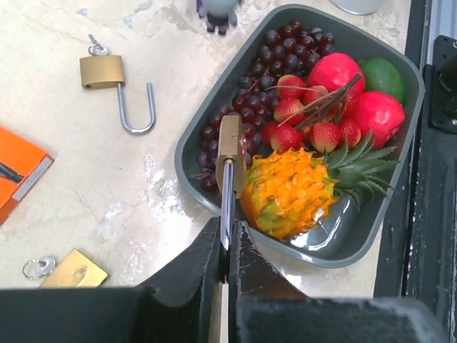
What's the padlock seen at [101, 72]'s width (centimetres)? 5.6 centimetres
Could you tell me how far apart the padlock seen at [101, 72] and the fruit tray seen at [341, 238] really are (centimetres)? 39.6 centimetres
